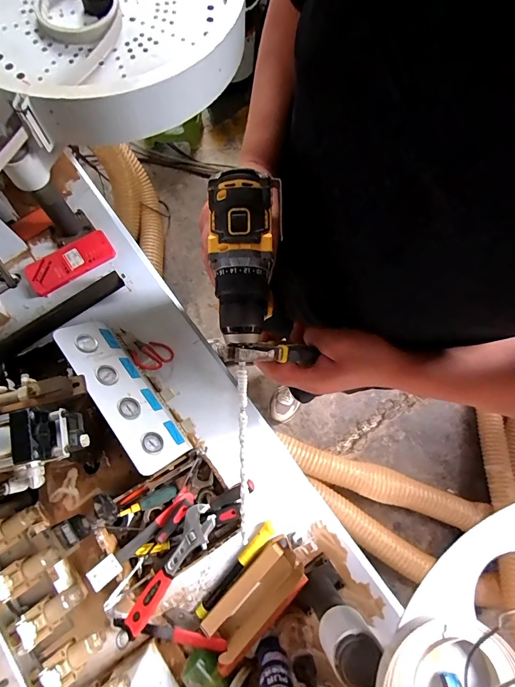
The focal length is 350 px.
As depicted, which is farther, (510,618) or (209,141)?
(209,141)

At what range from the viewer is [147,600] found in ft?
2.162

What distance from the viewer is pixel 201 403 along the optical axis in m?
0.867

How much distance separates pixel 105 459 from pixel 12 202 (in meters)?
0.800

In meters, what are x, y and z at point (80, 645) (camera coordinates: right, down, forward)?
(-0.268, 0.457, 0.490)

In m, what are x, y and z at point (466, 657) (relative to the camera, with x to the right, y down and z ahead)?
(0.277, 0.423, 0.461)

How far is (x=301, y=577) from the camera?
2.405 ft

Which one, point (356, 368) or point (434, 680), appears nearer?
point (356, 368)

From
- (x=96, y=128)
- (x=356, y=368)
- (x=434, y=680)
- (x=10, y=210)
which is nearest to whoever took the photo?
(x=356, y=368)

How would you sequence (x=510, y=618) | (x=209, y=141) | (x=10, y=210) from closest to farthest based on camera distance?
(x=10, y=210) < (x=510, y=618) < (x=209, y=141)

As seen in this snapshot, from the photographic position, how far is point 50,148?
728 millimetres

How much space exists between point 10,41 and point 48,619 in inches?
45.46

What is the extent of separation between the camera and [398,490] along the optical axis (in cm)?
132.9

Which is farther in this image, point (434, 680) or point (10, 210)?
point (10, 210)

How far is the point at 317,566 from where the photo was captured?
2.546 ft

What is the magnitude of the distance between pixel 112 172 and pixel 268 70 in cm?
126.7

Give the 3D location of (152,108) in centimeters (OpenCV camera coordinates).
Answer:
(-21.5, -46.7, 70.3)

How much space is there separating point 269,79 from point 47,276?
817 mm

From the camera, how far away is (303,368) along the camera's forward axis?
36.4cm

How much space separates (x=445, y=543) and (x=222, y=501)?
1.061 m

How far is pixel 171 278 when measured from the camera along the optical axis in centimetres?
160.3

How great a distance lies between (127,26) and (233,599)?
49.55 inches

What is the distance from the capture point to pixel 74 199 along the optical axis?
3.325 ft
